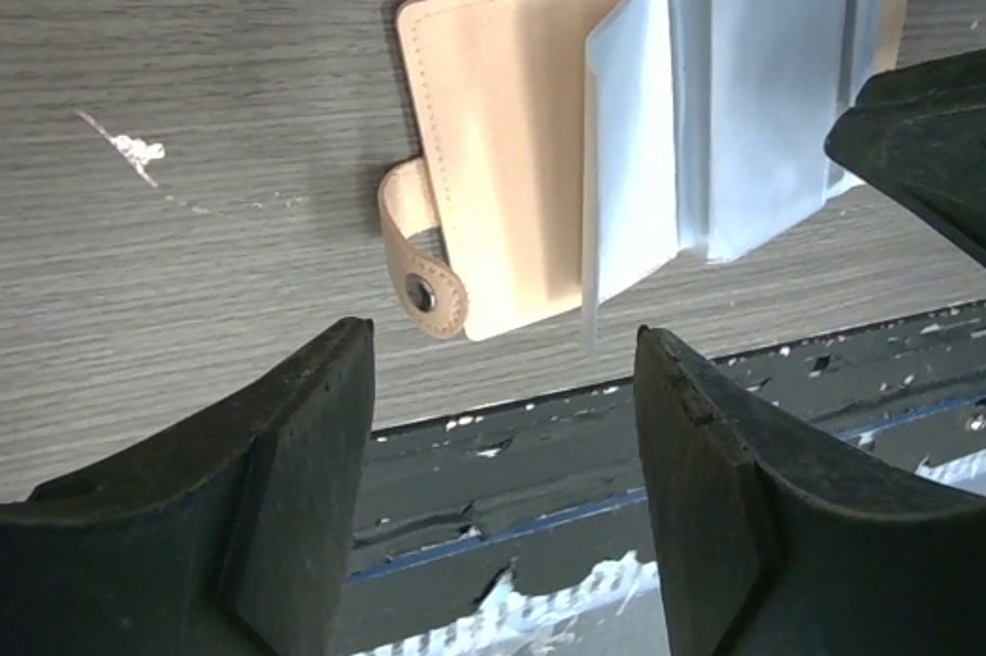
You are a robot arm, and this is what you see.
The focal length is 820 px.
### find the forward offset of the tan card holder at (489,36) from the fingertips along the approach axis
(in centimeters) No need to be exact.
About 8 centimeters.

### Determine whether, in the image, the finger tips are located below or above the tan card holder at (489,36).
Below.

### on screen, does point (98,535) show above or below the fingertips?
Below.

